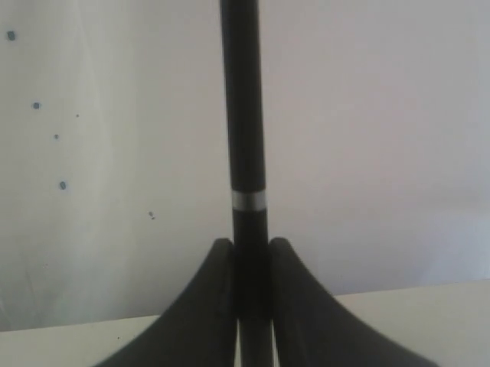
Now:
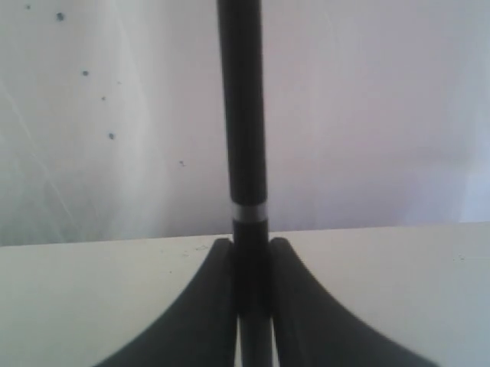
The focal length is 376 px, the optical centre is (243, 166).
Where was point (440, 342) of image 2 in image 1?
out of view
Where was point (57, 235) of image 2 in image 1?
out of view
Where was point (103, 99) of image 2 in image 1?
[56, 137]
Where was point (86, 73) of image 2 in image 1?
[37, 106]
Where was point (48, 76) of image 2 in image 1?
out of view
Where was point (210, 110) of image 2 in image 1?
[187, 148]
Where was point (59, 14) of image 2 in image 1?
[10, 33]
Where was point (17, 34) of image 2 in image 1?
out of view
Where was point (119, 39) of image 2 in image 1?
[80, 63]
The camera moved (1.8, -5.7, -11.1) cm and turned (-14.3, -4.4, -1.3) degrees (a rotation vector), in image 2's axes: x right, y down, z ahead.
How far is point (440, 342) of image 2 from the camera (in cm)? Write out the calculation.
Match in image 1: out of view, so can't triangulate
Estimated depth ≈ 42.8 cm
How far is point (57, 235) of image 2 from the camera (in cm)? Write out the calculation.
Match in image 1: out of view, so can't triangulate
Estimated depth ≈ 73.1 cm
